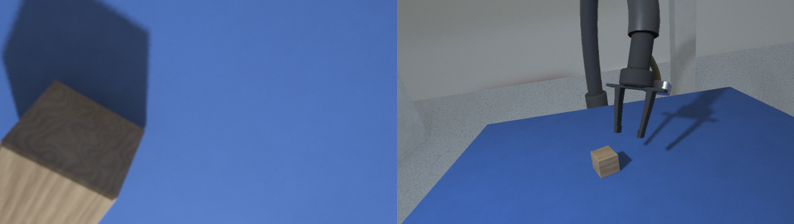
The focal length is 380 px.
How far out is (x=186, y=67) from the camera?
160mm

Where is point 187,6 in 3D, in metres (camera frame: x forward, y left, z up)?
(0.145, 0.004, 0.040)

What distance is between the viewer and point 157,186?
202mm

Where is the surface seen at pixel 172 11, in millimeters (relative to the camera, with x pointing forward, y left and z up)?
(147, 10, 39)

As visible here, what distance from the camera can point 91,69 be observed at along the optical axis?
167 millimetres

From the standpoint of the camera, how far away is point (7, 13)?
157mm

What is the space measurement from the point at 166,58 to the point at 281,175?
8.1 centimetres

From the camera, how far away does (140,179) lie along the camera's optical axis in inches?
7.87

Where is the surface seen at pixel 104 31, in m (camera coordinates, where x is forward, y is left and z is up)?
(0.156, 0.038, 0.032)

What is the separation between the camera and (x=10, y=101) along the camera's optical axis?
0.182m

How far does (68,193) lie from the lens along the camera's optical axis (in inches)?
5.74

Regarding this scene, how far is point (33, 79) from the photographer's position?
0.570 feet

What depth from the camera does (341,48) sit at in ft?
0.480
